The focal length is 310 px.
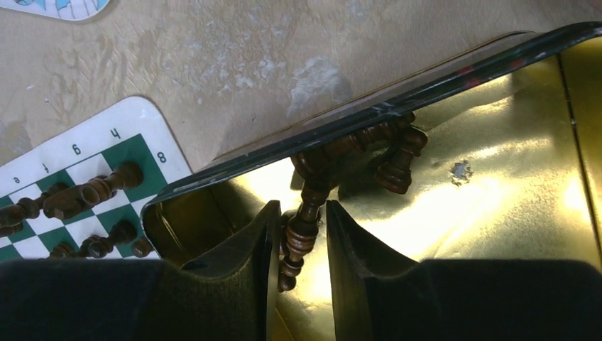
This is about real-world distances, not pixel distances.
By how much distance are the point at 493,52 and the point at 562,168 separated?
0.187 ft

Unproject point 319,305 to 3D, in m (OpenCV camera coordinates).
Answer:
(0.008, 0.080, 0.189)

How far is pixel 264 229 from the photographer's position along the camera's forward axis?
10.4 centimetres

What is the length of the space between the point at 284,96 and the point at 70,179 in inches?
6.56

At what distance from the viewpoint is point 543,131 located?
0.403 feet

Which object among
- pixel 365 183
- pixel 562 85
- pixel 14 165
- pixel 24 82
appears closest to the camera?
pixel 562 85

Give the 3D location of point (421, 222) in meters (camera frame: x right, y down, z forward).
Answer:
(0.057, 0.023, 0.152)

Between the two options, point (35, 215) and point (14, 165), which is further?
point (14, 165)

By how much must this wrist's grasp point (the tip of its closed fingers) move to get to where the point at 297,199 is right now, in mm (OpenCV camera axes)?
(-3, -2, 16)

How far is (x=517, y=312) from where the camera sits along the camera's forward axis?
0.031 m

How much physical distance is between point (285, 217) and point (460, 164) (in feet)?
0.301

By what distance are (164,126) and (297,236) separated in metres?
0.096

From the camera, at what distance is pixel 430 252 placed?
0.156 metres

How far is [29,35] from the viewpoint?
0.175m

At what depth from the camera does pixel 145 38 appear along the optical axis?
0.157 m

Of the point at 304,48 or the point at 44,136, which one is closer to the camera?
the point at 304,48

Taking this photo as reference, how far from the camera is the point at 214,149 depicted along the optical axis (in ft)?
0.559

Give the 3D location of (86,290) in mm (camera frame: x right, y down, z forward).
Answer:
(-23, 12, 32)

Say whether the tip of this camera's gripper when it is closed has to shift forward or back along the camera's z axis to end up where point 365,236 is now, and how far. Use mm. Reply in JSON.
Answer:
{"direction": "back", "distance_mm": 52}

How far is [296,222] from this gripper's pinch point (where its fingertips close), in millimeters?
12

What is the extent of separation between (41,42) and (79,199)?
9.3cm

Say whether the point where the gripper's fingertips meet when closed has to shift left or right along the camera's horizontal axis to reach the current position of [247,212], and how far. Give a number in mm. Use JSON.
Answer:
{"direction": "left", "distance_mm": 32}

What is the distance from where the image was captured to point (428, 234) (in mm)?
153

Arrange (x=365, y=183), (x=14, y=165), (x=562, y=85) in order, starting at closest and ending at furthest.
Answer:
1. (x=562, y=85)
2. (x=365, y=183)
3. (x=14, y=165)

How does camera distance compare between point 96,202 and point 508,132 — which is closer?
point 508,132

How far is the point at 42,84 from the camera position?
0.186 metres

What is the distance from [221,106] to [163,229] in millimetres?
67
